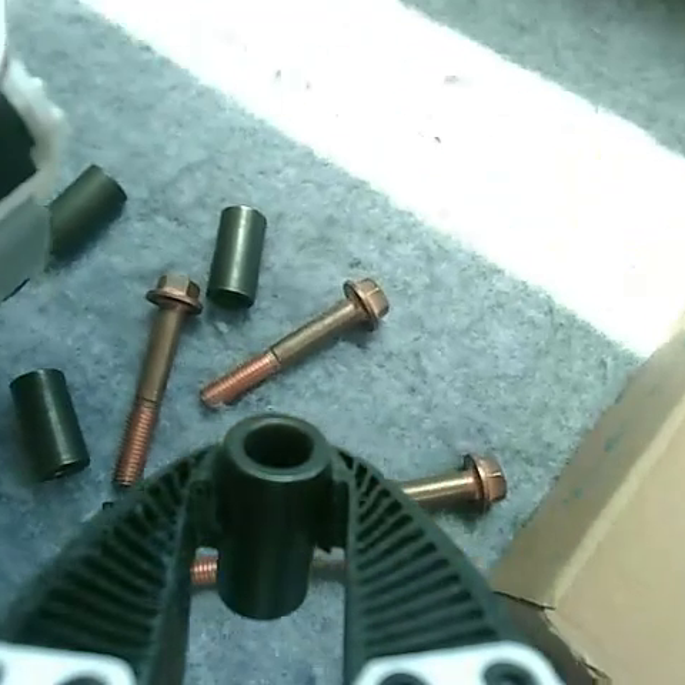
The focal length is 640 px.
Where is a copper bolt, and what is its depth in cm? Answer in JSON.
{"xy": [364, 306], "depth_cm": 22.8}
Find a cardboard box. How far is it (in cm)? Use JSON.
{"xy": [618, 577], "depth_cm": 21.9}
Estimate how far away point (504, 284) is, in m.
0.251
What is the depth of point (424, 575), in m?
0.091
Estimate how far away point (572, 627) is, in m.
0.214
